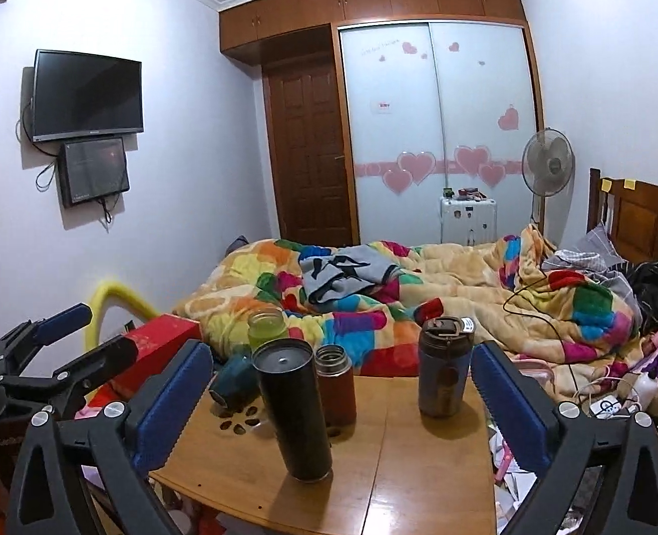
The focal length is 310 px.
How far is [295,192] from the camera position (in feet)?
9.929

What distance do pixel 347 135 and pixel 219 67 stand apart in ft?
4.213

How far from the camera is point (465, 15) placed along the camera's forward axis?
5.117 feet

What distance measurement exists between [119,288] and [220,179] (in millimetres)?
1290

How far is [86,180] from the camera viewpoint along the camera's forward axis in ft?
3.453

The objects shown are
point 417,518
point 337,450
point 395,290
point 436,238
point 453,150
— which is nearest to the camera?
point 417,518

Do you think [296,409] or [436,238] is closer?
[296,409]

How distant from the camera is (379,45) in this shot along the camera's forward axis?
6.141 feet

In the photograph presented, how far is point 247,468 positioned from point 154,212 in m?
1.669

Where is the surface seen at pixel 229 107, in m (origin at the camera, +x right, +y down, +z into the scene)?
(-0.876, -1.378, 2.341)

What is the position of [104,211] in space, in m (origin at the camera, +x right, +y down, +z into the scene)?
(-1.135, -0.272, 1.241)

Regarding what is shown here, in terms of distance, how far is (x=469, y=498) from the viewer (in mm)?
279

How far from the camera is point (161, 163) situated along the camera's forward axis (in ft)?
5.395

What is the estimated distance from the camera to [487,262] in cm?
108.6

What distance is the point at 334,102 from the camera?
2.613m

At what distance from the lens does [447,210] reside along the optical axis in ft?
5.853

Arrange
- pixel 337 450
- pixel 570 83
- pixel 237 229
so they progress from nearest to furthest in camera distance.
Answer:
pixel 337 450 < pixel 570 83 < pixel 237 229

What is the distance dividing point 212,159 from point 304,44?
132.1cm

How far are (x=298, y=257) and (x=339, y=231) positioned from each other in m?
1.731

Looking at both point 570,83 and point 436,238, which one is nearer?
point 570,83

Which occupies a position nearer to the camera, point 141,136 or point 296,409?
point 296,409

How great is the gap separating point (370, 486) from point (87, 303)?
1.453 m

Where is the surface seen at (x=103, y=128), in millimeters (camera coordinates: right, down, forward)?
(-1102, -656, 1091)
